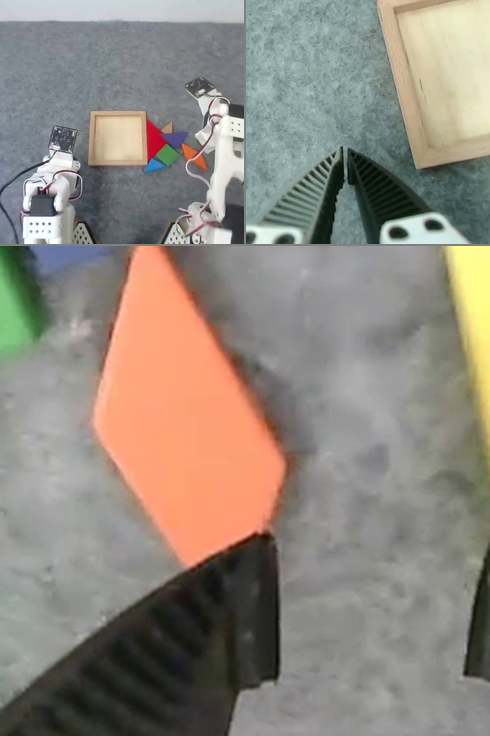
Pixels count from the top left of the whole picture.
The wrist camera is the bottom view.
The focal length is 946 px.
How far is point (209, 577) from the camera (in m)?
0.114
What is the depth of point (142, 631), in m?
0.104
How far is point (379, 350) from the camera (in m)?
0.173
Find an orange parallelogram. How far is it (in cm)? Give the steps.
Location: (185, 431)
Edges: (103, 444), (234, 364)
Apparent size = √((234 − 103)² + (444 − 364)²) = 153 px
Physical size ≈ 2.7 cm
Depth = focal length × physical size ÷ apparent size = 946 × 2.7 ÷ 153 = 16.7 cm
